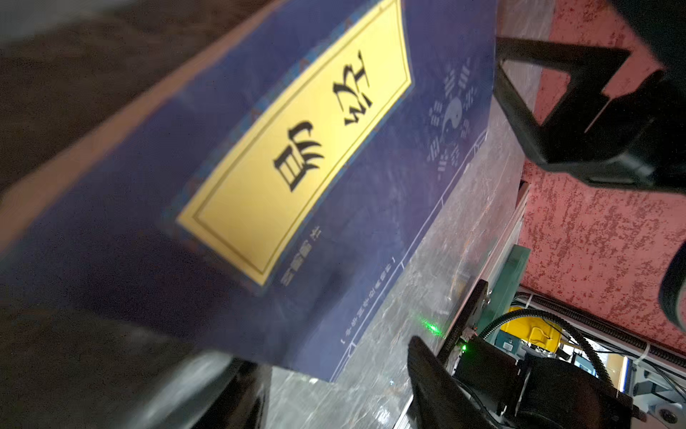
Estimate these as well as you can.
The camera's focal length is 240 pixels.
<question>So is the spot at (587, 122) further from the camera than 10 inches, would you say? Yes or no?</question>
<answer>No</answer>
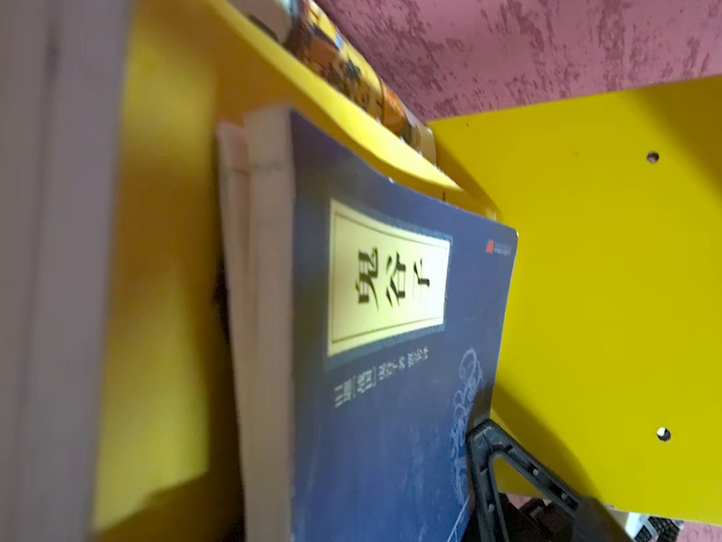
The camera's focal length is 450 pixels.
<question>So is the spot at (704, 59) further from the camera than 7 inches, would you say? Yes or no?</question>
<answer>Yes</answer>
